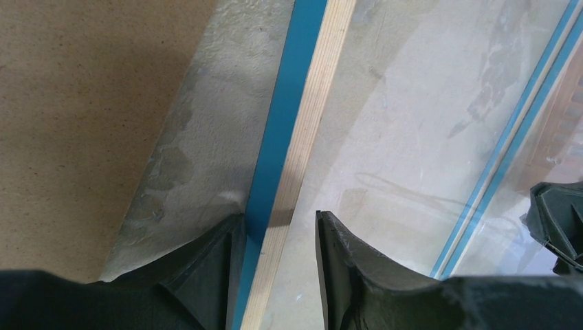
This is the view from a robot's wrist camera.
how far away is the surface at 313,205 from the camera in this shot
Close to 18 centimetres.
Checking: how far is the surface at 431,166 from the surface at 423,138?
Approximately 4 centimetres.
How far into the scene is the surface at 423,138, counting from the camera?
The camera is 23 centimetres from the surface at 423,138.
